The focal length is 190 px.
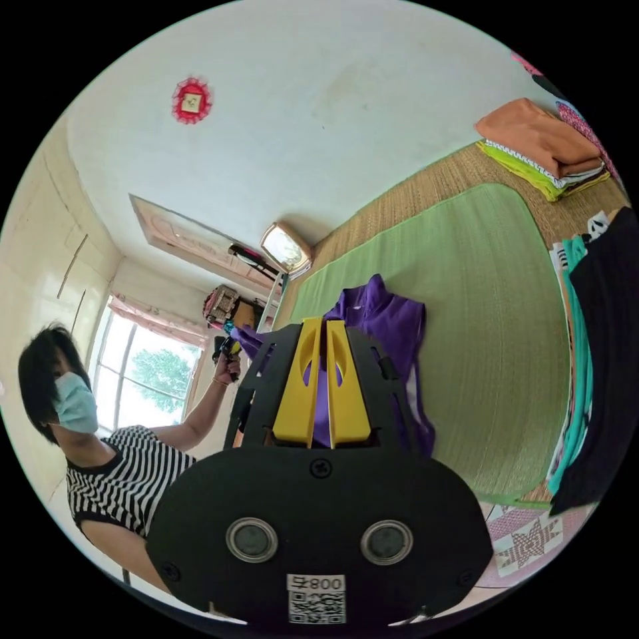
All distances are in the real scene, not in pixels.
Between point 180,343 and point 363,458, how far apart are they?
11.578 feet

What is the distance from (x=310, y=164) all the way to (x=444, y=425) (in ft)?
3.134

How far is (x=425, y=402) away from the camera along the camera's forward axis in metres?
0.303

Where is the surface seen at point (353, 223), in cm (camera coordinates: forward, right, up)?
(81.8, 15.6, 49.2)

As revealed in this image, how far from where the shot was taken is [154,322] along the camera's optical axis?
2280 mm

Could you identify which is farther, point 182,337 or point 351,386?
point 182,337

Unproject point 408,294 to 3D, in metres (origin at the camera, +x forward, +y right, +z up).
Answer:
(0.435, 0.218, 0.077)

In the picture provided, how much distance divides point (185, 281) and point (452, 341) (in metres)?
3.430

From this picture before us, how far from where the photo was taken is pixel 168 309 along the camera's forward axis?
7.954ft

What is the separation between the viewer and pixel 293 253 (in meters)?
1.147

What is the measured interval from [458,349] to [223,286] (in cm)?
259.8

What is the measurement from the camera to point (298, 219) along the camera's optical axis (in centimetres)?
95.7

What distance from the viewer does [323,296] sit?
823 mm

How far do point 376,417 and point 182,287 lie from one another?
11.409 ft

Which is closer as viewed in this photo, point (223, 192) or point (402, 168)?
point (402, 168)

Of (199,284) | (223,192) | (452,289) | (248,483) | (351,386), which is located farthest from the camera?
(199,284)

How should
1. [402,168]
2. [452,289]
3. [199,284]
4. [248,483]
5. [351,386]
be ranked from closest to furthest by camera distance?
[248,483], [351,386], [452,289], [402,168], [199,284]

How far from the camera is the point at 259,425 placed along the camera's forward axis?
0.061 metres

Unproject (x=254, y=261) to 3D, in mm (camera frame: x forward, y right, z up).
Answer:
(1416, -547, 521)

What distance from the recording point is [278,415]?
0.211 feet

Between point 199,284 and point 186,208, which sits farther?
point 199,284

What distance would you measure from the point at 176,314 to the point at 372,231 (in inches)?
124.19

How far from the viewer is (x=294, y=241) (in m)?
1.032
